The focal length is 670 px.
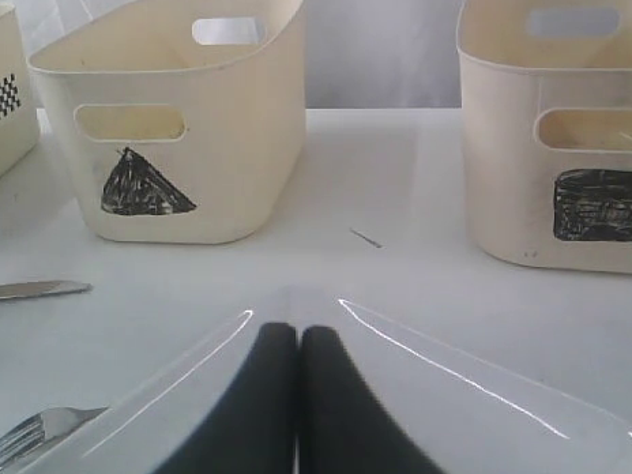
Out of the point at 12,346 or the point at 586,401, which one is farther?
the point at 12,346

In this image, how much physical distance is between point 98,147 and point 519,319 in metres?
0.321

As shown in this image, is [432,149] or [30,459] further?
[432,149]

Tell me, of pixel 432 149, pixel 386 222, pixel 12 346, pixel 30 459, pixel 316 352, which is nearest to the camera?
pixel 316 352

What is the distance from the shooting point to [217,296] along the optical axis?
0.490m

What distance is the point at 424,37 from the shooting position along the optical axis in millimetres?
757

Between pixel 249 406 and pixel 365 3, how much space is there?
724 mm

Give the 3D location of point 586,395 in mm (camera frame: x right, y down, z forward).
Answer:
(149, 87, 384)

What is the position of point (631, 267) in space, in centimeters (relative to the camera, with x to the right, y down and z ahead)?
(21.3, 2.0, 46.5)

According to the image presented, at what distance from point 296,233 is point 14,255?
0.239 meters

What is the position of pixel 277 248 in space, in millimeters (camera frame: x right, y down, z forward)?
(-31, 9, 537)

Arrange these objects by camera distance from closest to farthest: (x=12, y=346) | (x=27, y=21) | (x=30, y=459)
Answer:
(x=30, y=459)
(x=12, y=346)
(x=27, y=21)

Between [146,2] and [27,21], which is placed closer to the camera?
[146,2]

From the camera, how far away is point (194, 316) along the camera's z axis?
0.471 meters

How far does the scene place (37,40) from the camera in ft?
2.862

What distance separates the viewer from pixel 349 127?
733 mm

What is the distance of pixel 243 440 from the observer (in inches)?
3.20

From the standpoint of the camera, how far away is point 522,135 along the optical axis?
421 millimetres

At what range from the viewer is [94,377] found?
42.5cm

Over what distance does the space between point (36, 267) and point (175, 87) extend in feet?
0.676

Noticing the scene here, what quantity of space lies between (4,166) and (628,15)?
0.620 meters

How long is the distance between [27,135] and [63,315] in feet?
1.099

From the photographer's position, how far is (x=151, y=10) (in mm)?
675
